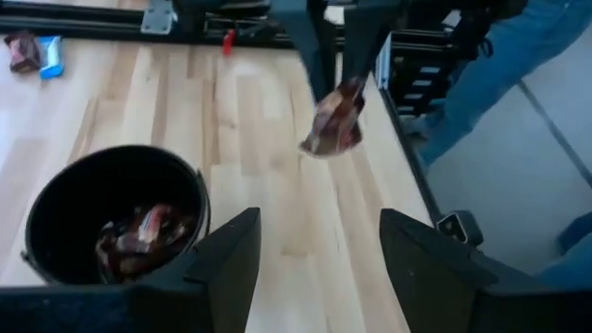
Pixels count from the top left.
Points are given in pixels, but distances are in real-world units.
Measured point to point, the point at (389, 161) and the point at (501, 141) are 1773 mm apart.
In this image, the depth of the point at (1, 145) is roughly 417 mm.
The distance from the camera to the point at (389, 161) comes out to 519 mm.
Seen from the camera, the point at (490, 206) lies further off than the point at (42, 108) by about 1148 mm.
